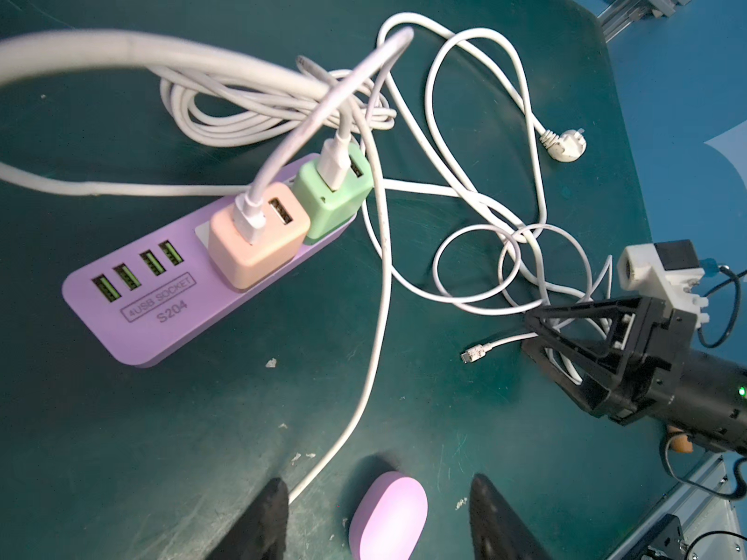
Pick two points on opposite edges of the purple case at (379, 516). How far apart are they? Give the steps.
True size ≈ 4.5 cm
Edges: (357, 507), (420, 534)
Size in pixels = sqrt((420 - 357)^2 + (534 - 507)^2) = 69 px
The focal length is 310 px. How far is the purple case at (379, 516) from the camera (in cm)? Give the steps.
Distance = focal length * true size / size in pixels = 310 * 4.5 / 69 = 20.2 cm
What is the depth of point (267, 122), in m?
0.216
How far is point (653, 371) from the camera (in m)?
0.208
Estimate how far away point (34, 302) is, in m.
0.154
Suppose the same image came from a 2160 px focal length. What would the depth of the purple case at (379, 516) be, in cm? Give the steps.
Distance = focal length * true size / size in pixels = 2160 * 4.5 / 69 = 140.9 cm
